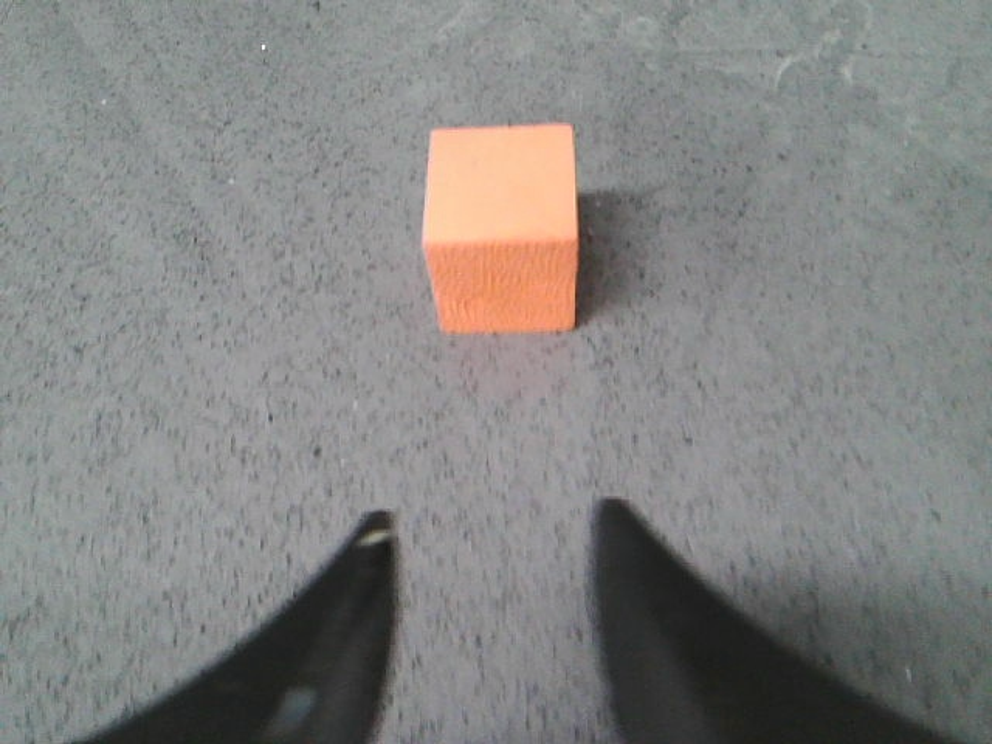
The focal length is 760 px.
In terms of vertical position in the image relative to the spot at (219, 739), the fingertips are further up.
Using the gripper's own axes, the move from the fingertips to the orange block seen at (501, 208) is 0 cm left, 2 cm up and 20 cm forward.
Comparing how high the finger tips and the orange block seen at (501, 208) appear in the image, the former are lower.
